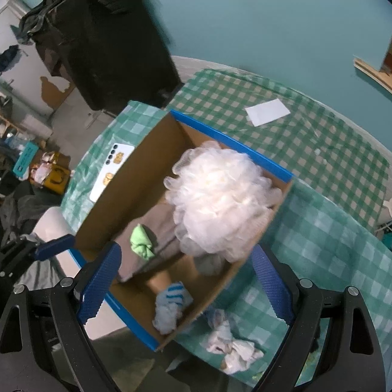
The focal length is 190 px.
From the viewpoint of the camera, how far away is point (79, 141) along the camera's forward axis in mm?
1513

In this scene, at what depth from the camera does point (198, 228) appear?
0.229 meters

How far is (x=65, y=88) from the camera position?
188.0 cm

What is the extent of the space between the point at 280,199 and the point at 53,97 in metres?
3.004

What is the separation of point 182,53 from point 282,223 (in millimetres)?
1103

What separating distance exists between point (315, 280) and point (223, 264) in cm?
17.9

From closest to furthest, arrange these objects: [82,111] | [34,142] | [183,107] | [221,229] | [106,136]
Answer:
[221,229]
[106,136]
[183,107]
[34,142]
[82,111]

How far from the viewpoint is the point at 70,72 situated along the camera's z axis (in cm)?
63.8

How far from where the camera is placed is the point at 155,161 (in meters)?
0.337

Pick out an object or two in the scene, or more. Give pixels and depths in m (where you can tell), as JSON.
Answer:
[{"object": "white-and-blue sock", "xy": [170, 304], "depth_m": 0.250}, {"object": "cardboard box", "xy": [123, 192], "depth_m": 0.311}, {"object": "white paper", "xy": [267, 112], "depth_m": 0.738}, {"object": "white mesh bath pouf", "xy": [219, 201]}]

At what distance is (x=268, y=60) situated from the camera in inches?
24.86

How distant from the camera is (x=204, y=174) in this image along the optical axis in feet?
0.756

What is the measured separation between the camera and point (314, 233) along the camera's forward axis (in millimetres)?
283

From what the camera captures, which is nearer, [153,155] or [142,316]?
[142,316]

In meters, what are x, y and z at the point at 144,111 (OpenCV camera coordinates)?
(-0.134, -0.225, 0.447)

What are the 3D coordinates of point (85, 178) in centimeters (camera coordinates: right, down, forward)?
(-28.8, -4.7, 42.5)

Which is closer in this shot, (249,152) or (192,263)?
(249,152)

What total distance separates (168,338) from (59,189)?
1575 millimetres
